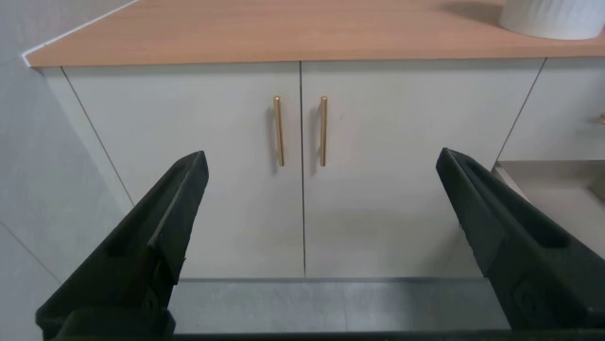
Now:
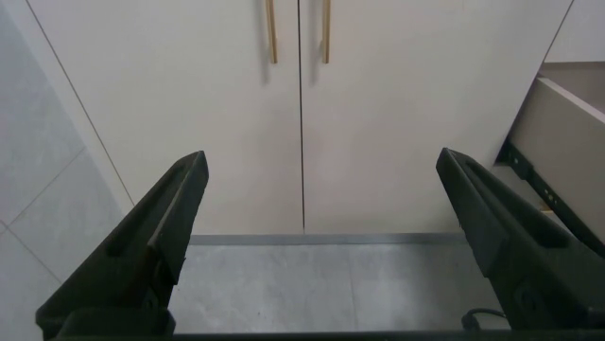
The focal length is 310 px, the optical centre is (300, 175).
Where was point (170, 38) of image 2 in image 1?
[199, 145]
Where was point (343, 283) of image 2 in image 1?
[338, 319]
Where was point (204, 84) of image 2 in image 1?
[225, 175]
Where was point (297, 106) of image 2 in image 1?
[299, 189]
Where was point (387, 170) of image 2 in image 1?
[374, 232]
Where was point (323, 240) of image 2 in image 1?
[322, 278]
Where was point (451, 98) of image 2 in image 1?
[425, 184]
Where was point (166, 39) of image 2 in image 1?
[196, 145]
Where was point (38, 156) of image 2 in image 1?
[93, 234]
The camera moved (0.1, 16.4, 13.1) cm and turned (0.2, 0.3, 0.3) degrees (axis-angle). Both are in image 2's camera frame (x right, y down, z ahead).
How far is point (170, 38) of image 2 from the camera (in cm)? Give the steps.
Same point in image 1: (199, 145)
Lens distortion: small
Without the rotation = (199, 145) rotated by (-0.2, -0.3, -0.3) degrees = (197, 147)
Disparity in y = 147 − 38 = 109 px
Pixels from centre = 147 − 175 = -28 px
Depth = (focal length × move down − pixels from centre × move ahead) / disparity = (310 × 16.4 − (-28) × 13.1) / 109 = (5084 − (-366.8)) / 109 = 5450.8 / 109 = 50.0 cm
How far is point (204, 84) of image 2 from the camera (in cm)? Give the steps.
Same point in image 1: (225, 175)
Lens distortion: small
Without the rotation = (225, 175) rotated by (-0.2, -0.3, -0.3) degrees = (223, 176)
Disparity in y = 176 − 84 = 92 px
Pixels from centre = 176 − 175 = 1 px
Depth = (focal length × move down − pixels from centre × move ahead) / disparity = (310 × 16.4 − 1 × 13.1) / 92 = (5084 − 13.1) / 92 = 5070.9 / 92 = 55.1 cm
